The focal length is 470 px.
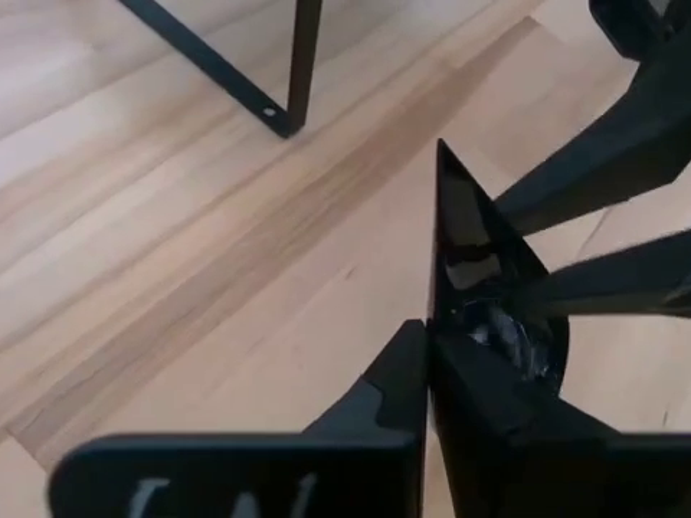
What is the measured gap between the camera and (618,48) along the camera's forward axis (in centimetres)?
16.3

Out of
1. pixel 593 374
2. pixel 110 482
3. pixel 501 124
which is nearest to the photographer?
pixel 110 482

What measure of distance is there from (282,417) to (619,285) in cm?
15.0

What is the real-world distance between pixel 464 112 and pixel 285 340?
190mm

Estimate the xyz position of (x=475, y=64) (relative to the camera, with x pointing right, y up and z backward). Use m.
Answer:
(0.093, 0.139, -0.325)

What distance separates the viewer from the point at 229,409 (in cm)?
20.1

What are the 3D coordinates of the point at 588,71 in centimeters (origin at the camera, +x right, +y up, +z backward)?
(18.9, 14.7, -34.7)

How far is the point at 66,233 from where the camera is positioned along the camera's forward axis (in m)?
0.223

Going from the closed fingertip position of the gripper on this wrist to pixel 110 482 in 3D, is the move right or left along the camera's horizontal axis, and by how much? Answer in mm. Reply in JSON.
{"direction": "left", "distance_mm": 38}

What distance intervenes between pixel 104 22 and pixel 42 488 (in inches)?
9.65

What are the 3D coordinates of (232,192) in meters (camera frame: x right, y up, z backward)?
(-0.057, 0.034, -0.246)

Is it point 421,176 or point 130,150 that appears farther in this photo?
point 421,176

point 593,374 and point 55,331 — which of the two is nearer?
point 55,331

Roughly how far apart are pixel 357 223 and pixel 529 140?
14.0cm

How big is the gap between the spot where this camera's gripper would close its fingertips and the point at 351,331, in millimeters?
118

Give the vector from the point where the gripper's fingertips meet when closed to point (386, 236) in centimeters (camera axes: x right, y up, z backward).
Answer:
(0.2, 3.2, -14.3)

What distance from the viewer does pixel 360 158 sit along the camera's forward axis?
0.270 meters

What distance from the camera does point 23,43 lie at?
26.4 centimetres

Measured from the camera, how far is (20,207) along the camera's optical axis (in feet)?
0.736

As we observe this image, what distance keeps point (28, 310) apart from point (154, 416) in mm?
70

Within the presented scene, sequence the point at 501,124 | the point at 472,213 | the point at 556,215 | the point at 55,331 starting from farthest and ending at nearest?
the point at 501,124 → the point at 55,331 → the point at 556,215 → the point at 472,213

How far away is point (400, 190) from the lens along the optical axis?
0.871 ft

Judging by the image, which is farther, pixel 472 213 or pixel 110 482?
pixel 472 213

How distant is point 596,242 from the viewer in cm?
27.4

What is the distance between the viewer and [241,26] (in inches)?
11.79

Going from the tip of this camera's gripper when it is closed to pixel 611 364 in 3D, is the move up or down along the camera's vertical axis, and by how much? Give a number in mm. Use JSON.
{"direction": "down", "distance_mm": 37}

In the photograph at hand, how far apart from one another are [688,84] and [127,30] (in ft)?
0.945
